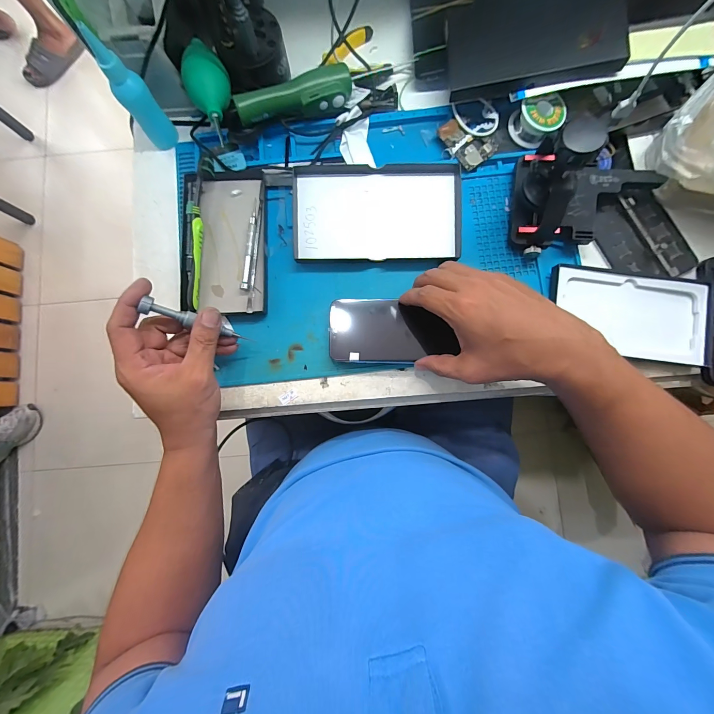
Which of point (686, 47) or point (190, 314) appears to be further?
point (686, 47)

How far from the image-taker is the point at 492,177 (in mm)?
386

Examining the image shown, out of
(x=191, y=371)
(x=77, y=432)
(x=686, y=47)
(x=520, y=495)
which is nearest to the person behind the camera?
(x=191, y=371)

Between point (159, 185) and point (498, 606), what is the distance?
21.42 inches

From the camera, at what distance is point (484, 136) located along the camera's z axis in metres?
0.381

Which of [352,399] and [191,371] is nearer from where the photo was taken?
[191,371]

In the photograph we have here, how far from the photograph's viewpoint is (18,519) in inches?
43.35

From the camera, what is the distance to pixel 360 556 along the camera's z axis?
0.224 m

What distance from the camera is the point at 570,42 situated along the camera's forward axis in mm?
328

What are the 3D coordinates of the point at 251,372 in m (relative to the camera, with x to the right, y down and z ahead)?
(-0.124, 0.019, 0.364)

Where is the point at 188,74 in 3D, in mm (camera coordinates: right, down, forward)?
(-189, -316, 344)

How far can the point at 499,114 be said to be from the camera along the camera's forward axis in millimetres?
379

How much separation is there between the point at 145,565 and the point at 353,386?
0.904 ft

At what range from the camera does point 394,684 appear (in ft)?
0.486

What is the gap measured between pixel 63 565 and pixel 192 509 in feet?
4.617

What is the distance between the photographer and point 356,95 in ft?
1.239

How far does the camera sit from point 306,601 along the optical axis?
198 mm

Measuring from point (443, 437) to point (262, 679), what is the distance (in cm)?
39.7

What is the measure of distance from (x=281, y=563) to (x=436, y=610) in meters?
0.116

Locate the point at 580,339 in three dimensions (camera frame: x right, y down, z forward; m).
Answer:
(0.176, -0.014, 0.242)

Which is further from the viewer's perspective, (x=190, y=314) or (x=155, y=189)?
(x=155, y=189)

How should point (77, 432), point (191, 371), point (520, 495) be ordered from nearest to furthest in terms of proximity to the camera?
point (191, 371), point (520, 495), point (77, 432)

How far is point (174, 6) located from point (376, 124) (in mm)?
267
